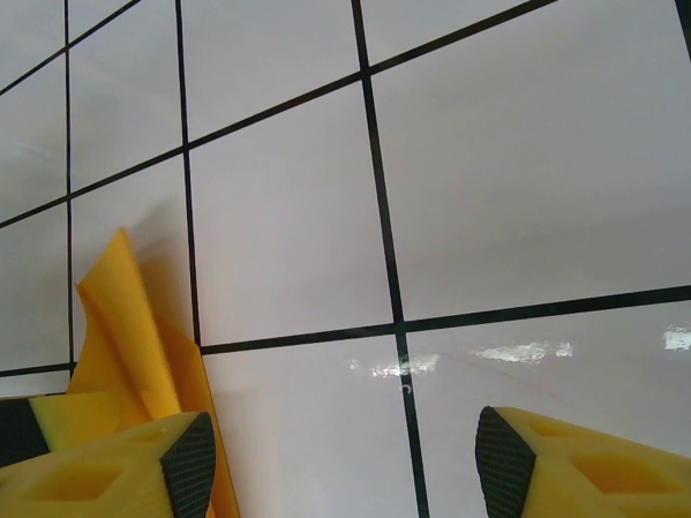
checking depth order, the spot at column 638, row 104 or the spot at column 277, row 35 nearer the camera?
a. the spot at column 638, row 104 b. the spot at column 277, row 35
a.
Report the depth value at the spot at column 658, row 91.
a. 0.054 meters b. 0.034 meters c. 0.134 meters d. 0.085 meters
c.
Which lies at the greater depth: the spot at column 23, row 404 or the spot at column 10, row 347?
a. the spot at column 23, row 404 b. the spot at column 10, row 347
b.
